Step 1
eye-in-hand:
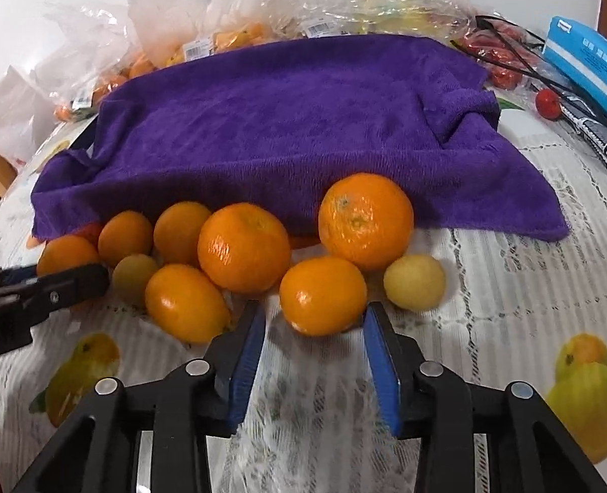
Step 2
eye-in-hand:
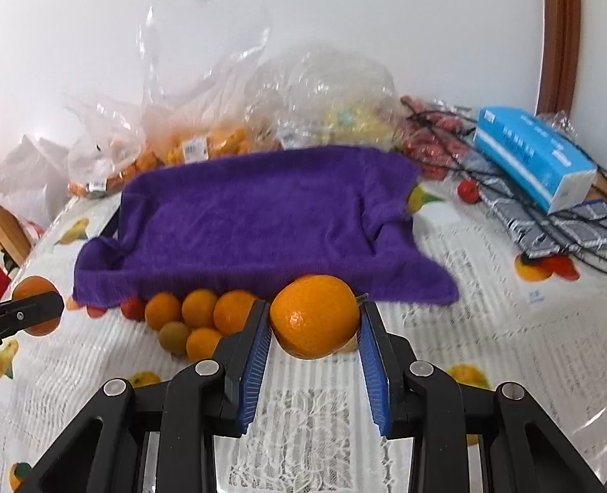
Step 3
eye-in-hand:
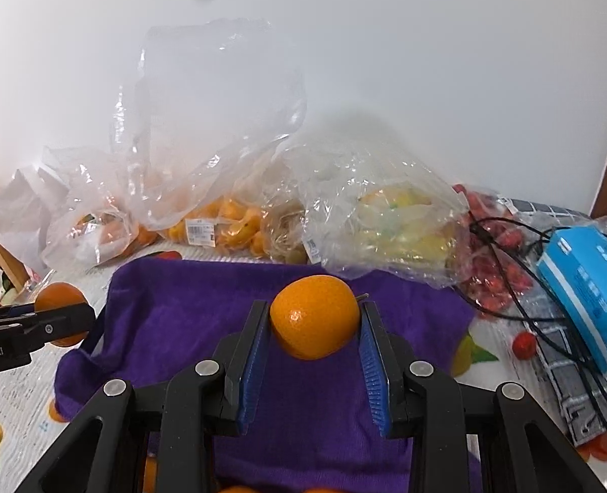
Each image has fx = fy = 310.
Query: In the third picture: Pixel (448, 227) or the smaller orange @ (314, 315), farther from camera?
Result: Pixel (448, 227).
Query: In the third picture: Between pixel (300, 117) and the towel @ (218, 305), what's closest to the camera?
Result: Pixel (300, 117).
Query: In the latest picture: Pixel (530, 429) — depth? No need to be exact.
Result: 5 centimetres.
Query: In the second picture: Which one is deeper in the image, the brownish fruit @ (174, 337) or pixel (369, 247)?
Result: Pixel (369, 247).
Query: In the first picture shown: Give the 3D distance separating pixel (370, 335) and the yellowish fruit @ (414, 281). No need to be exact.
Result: 3 centimetres.
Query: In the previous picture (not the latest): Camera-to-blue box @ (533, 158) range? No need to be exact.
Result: 26 centimetres.
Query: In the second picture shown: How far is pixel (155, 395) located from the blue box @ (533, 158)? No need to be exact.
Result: 37 centimetres.
